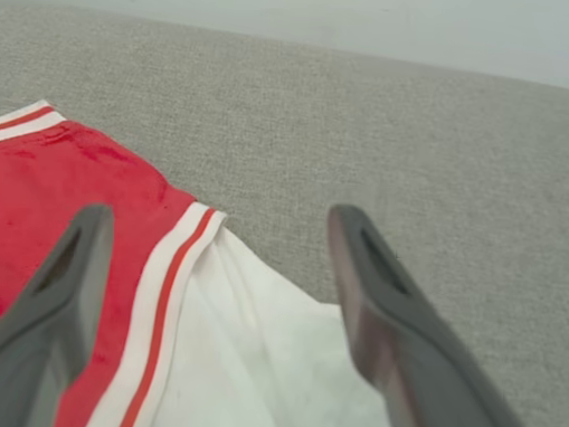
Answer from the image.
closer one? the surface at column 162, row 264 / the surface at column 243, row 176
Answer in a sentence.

Comparing the surface at column 162, row 264 and the surface at column 243, row 176, the smaller distance from the camera belongs to the surface at column 162, row 264.

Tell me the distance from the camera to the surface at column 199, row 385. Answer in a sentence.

Along the camera's viewing axis, the surface at column 199, row 385 is 18.4 cm out.

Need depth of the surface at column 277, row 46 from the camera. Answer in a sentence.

The surface at column 277, row 46 has a depth from the camera of 39.0 cm.

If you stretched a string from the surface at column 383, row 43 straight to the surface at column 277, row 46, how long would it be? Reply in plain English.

Straight-line distance, the surface at column 383, row 43 to the surface at column 277, row 46: 20.3 cm.

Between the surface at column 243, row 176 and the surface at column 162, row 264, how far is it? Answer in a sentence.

The distance separating the surface at column 162, row 264 and the surface at column 243, row 176 is roughly 8.3 cm.

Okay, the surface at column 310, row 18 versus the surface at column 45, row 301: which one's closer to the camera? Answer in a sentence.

The nearer to the camera, of the surface at column 310, row 18 and the surface at column 45, row 301, is the surface at column 45, row 301.

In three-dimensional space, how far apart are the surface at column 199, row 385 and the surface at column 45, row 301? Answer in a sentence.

distance from the surface at column 199, row 385 to the surface at column 45, row 301 is roughly 11.4 cm

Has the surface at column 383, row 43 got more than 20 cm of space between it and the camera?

Yes.

